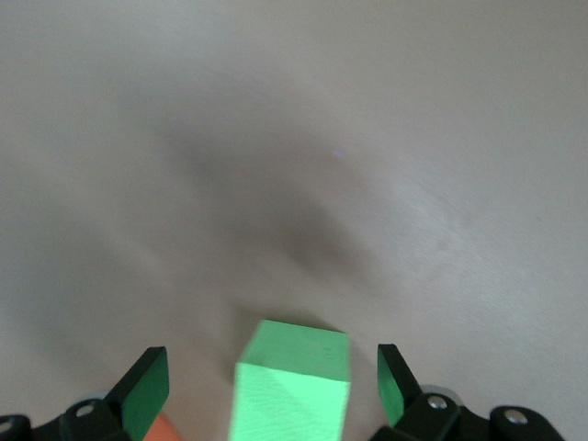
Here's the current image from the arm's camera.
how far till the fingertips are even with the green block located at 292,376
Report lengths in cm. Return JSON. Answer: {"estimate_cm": 2.9}
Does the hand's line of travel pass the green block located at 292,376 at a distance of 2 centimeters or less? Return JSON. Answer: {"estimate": false}
